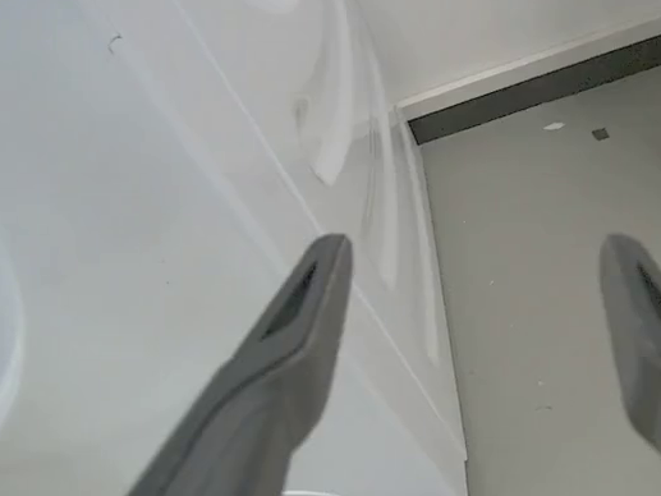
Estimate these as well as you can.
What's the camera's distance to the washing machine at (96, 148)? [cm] 23.6cm.
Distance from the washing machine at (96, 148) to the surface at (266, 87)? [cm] 11.2cm.
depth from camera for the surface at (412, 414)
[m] 0.385m.
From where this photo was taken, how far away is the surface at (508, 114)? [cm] 80.6cm.
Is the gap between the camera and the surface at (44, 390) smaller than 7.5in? No.
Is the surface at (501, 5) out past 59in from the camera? No.
